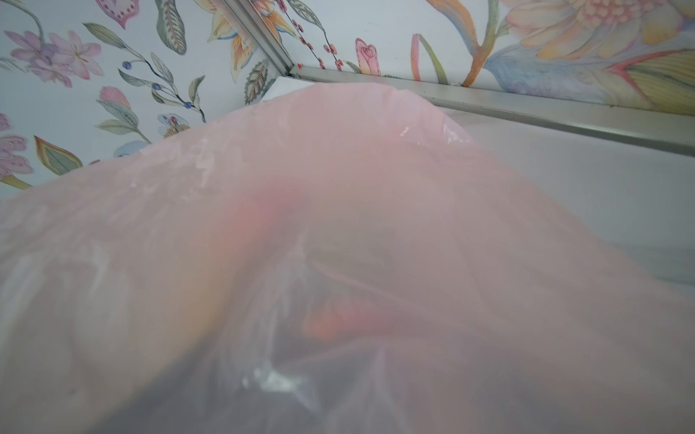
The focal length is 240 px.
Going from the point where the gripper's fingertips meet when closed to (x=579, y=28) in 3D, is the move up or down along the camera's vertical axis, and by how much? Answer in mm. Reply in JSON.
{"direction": "up", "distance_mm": 171}

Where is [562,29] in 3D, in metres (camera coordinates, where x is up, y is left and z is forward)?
(0.124, -0.167, 0.181)

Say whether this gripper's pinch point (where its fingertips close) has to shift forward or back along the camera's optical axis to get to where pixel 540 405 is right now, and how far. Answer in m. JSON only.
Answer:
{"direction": "back", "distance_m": 0.035}

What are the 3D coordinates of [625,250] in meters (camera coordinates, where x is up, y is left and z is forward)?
(-0.023, -0.167, 0.142)

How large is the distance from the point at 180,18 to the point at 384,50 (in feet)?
1.270

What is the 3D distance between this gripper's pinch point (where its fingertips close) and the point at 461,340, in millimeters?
75

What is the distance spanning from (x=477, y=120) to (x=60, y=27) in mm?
604

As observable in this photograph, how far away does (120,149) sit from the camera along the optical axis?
466 millimetres

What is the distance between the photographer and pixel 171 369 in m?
0.150

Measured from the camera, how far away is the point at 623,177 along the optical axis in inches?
6.16

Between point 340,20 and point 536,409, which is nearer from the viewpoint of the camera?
point 536,409

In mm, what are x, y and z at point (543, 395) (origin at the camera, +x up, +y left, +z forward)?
(-81, -94, 112)

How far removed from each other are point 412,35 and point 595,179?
0.219 metres

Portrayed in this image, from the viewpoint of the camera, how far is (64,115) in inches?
16.17

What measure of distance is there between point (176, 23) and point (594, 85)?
1.961 ft

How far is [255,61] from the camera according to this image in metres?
0.534

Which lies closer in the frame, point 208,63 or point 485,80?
point 485,80

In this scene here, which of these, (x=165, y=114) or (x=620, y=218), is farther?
(x=165, y=114)

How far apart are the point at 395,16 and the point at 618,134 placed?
8.91 inches

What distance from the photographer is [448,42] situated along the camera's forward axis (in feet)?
0.825

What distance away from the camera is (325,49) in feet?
1.363

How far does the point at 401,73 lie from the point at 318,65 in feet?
0.697

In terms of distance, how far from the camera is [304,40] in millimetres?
445

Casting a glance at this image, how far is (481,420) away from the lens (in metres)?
0.080

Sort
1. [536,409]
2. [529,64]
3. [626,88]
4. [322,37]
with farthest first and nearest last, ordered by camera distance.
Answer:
1. [322,37]
2. [529,64]
3. [626,88]
4. [536,409]

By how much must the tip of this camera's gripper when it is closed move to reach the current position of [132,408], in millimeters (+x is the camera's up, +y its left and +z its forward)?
(-55, 118, 42)

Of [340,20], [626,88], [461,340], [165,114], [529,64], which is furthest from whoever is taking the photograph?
[165,114]
